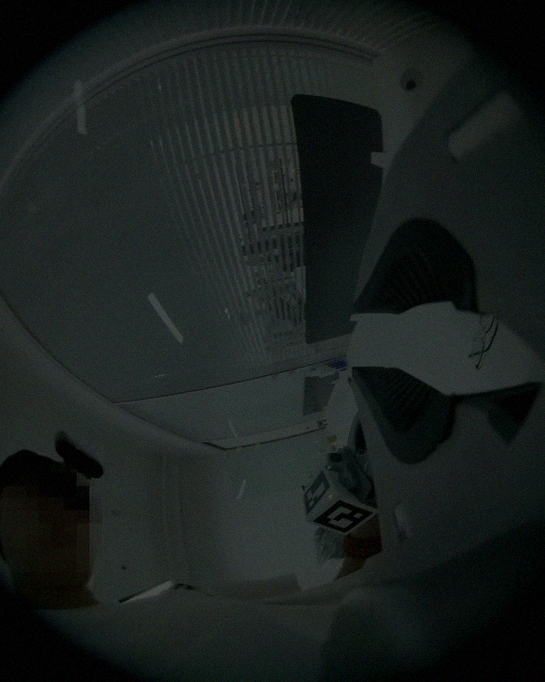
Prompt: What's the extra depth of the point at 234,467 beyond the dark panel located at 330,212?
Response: 66.5 inches.

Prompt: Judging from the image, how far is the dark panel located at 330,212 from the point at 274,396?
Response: 40.2 inches.

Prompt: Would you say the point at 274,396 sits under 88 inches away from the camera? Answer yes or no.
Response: Yes.

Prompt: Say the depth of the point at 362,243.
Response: 16.3 inches.

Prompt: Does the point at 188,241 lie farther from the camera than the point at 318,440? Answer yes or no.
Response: No.

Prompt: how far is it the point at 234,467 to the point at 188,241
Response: 109.4 inches.

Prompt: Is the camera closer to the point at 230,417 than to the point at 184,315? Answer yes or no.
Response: No.

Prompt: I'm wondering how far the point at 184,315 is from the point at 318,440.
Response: 61.6 inches.

